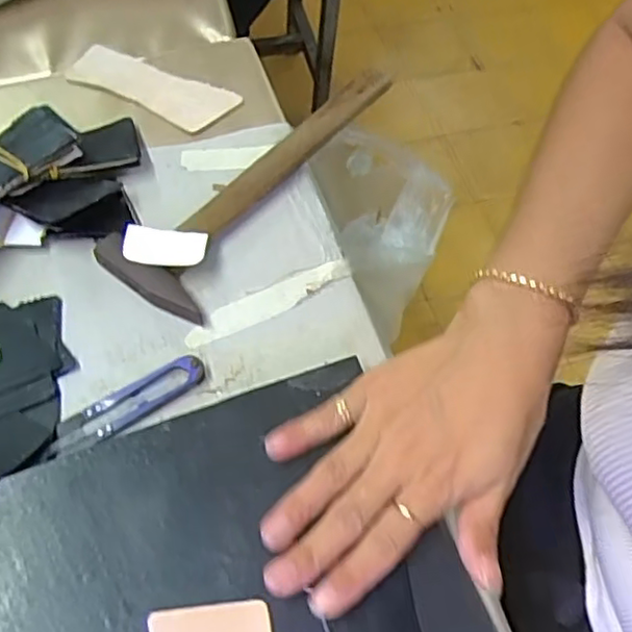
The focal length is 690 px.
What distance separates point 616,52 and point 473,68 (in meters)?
1.40

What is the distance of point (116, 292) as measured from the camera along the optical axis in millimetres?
430

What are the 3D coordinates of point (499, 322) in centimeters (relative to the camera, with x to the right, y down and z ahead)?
(9.0, 0.3, 34.2)

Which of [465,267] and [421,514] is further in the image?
[465,267]

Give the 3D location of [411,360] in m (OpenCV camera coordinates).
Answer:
(0.049, 0.023, 0.357)

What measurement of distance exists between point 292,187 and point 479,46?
149.5 centimetres

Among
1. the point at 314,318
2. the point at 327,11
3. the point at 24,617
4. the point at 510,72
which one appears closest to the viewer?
the point at 24,617

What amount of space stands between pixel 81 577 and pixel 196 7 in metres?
0.47

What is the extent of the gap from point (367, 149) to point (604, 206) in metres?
0.26

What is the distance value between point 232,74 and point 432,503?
36.2cm

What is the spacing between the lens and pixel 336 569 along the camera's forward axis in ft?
1.06

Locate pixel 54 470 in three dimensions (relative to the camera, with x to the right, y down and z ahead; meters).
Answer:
(-0.132, 0.078, 0.350)

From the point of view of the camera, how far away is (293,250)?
460mm

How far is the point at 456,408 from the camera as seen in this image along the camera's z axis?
33.5cm

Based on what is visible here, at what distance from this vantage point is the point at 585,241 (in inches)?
14.23

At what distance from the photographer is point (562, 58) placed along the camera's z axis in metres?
1.87

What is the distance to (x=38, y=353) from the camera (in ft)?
1.31

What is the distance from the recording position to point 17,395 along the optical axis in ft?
1.26

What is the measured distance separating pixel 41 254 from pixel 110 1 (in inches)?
10.88

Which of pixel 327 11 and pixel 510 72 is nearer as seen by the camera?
pixel 327 11

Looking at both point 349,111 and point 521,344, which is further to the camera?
point 349,111

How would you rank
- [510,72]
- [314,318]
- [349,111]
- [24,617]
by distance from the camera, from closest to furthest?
[24,617]
[314,318]
[349,111]
[510,72]

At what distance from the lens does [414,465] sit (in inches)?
13.29
